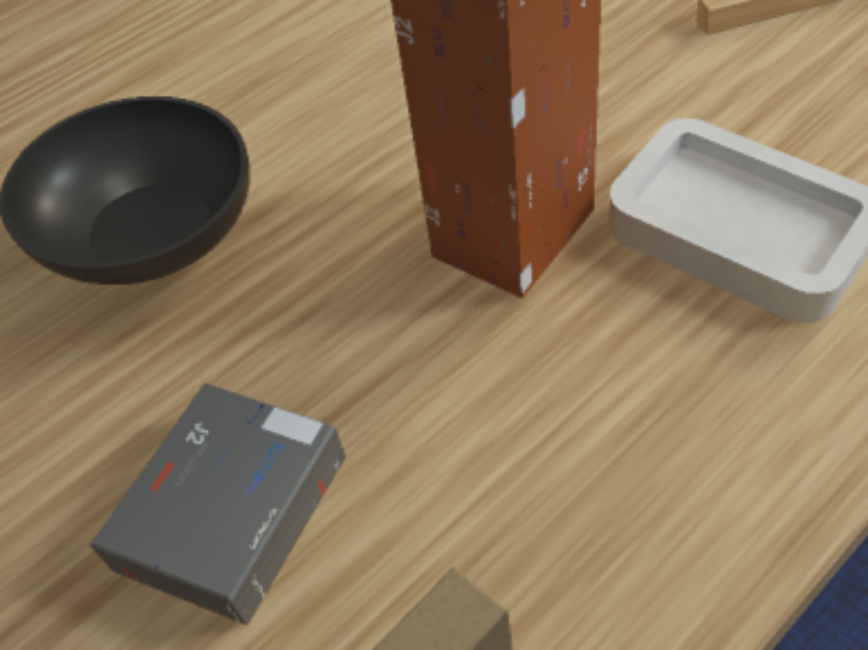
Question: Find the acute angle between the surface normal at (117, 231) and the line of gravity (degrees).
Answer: 0°

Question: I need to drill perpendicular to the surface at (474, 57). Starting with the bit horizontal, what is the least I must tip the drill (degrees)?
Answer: 0°

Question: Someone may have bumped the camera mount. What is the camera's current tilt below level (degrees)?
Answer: 51°

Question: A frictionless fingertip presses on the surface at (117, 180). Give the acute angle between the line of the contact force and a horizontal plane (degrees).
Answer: 58°

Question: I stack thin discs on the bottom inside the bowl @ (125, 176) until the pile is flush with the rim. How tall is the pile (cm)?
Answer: 2.7 centimeters

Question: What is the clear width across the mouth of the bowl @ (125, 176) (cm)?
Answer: 8.9 centimeters

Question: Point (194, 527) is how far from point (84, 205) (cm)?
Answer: 17.4 centimeters

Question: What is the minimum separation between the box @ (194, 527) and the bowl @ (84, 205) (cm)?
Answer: 5.4 centimeters

